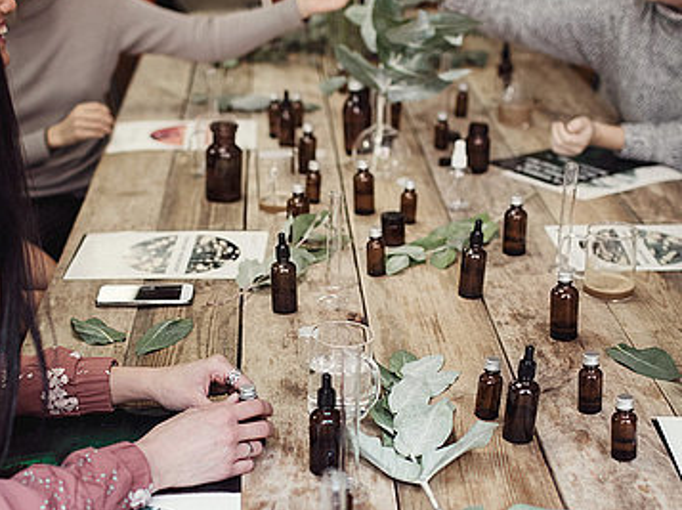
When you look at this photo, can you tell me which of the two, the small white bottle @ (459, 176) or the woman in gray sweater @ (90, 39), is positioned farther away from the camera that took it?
The woman in gray sweater.
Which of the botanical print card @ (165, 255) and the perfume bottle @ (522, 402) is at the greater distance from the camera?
The botanical print card.
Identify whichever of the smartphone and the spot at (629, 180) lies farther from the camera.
The spot at (629, 180).
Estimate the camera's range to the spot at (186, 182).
2.78 m.
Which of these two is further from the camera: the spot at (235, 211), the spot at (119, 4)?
The spot at (119, 4).
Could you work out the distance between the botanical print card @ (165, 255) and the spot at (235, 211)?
0.22 m.
